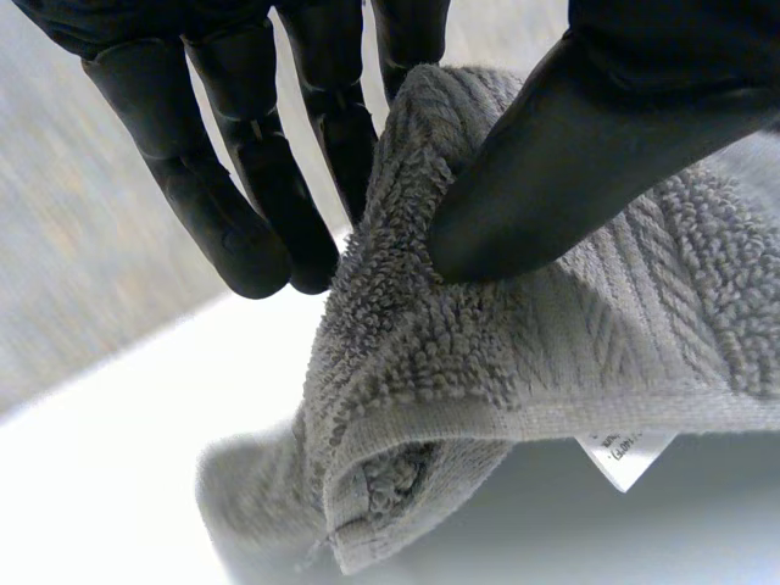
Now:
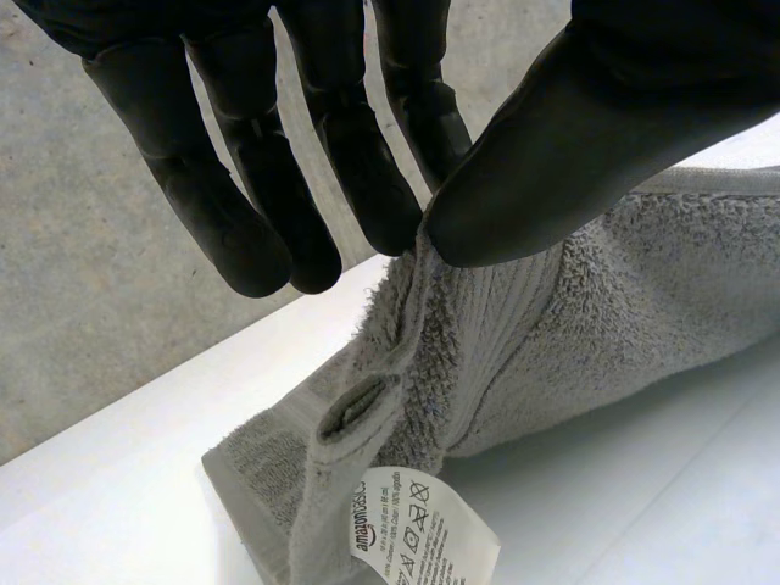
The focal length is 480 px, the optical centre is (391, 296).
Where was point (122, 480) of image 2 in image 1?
[97, 467]
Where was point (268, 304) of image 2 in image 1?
hidden
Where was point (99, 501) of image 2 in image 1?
[69, 491]
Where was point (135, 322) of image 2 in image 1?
[110, 283]
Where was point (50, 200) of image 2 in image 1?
[1, 137]
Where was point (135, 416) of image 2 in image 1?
[112, 389]
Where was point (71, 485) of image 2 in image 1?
[37, 470]
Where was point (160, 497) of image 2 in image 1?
[141, 490]
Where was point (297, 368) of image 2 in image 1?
[298, 339]
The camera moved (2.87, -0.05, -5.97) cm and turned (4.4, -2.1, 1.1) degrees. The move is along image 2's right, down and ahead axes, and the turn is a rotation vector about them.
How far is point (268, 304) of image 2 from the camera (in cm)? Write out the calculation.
In image 1: hidden, so can't triangulate
Estimated depth ≈ 67.6 cm
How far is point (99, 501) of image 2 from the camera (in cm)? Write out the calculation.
In image 1: (69, 491)
Lens distortion: small
With the camera's turn undone = (69, 491) rotated by (-4.4, 2.1, -1.1) degrees = (87, 536)
Parallax in y = 536 − 501 = 35 px
Pixels from centre = 536 − 296 = 240 px
Depth = (focal length × move down − pixels from centre × move ahead) / parallax = (480 × (-0.05) − 240 × (-5.97)) / 35 = (-24 − (-1432.8)) / 35 = 1408.8 / 35 = 40.3 cm
